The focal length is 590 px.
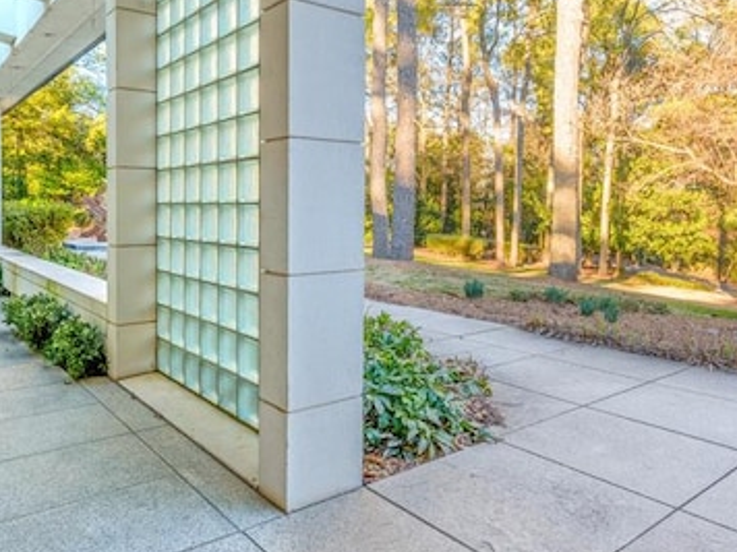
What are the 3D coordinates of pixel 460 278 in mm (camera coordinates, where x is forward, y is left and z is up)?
(9434, -1422, 12)

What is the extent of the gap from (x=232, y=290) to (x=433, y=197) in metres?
19.1

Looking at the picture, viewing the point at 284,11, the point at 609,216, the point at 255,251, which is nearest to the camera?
the point at 284,11

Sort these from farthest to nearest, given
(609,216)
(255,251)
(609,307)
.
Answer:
1. (609,216)
2. (609,307)
3. (255,251)

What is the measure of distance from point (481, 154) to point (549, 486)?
1922 centimetres

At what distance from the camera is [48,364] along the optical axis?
4606 mm

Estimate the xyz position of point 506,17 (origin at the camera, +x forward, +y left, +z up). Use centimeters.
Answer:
(1660, -396, 755)

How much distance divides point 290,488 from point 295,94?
1.68m

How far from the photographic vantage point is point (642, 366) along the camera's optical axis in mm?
4944

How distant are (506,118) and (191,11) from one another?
16499 mm

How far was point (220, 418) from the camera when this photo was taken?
3586 mm

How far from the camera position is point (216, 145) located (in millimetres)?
3639

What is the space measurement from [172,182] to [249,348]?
1500 mm

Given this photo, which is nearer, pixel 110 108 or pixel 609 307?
pixel 110 108

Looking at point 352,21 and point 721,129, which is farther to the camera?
point 721,129

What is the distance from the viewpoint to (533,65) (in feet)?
56.5

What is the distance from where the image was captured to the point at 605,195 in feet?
48.8

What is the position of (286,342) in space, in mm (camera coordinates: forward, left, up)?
(2505, 355, -270)

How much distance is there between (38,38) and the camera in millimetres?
6275

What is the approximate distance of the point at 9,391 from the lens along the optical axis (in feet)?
13.1

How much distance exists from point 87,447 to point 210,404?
2.66 ft

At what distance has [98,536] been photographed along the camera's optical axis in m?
2.35
